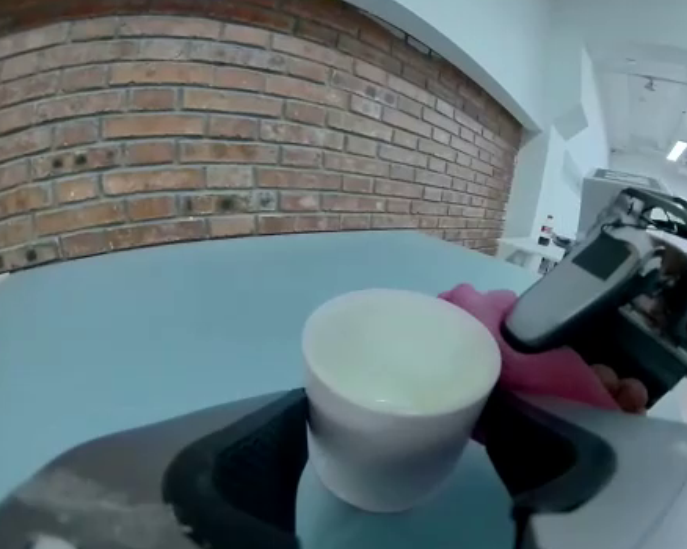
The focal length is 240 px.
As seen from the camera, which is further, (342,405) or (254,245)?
(254,245)

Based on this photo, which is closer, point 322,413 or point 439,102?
point 322,413

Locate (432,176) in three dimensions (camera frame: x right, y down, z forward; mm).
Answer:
(282, -326, 701)

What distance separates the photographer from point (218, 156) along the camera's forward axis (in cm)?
42.9

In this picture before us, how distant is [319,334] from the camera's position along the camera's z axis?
0.100 metres

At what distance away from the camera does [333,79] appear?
461mm

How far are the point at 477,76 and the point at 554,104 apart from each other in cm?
54.6

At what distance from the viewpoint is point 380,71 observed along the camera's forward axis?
49.4 cm

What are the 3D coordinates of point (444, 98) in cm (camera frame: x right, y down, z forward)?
(29.9, -57.0, 60.0)

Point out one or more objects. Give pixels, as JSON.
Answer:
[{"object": "mug", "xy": [397, 381]}, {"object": "brick wall", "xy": [170, 162]}]

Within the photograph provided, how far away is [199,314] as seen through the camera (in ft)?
0.819

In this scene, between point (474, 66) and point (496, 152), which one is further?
point (496, 152)

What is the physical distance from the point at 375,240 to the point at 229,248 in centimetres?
32.4

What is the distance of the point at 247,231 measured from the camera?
51.5 centimetres

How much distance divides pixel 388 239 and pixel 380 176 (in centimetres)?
18.4

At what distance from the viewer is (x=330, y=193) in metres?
0.578

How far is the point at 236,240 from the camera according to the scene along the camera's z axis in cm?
47.8

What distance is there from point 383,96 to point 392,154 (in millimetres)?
160
